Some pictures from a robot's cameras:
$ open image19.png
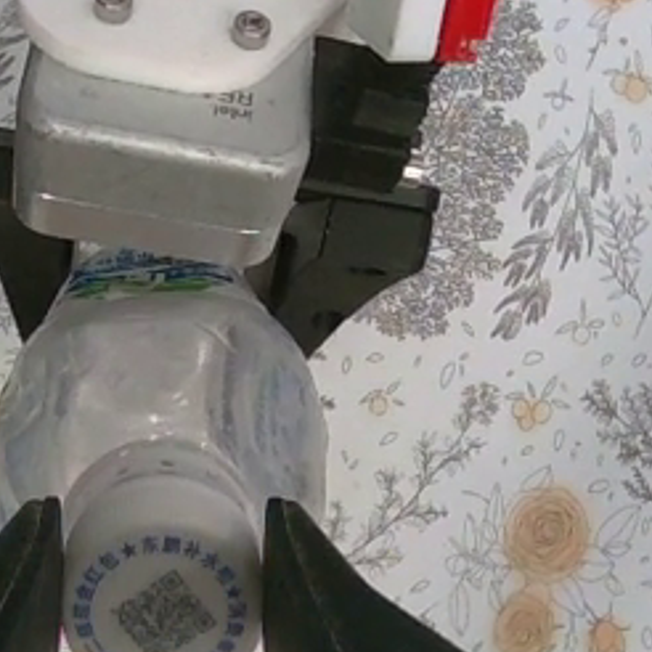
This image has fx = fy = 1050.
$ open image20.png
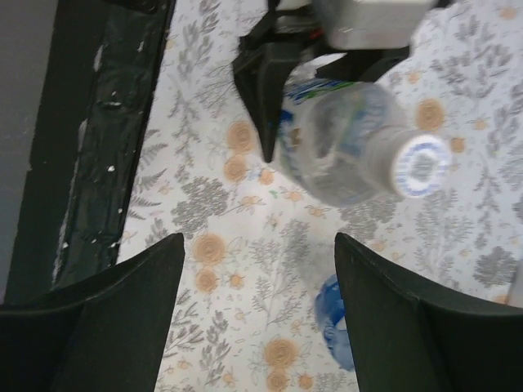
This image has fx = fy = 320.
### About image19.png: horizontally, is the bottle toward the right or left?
left

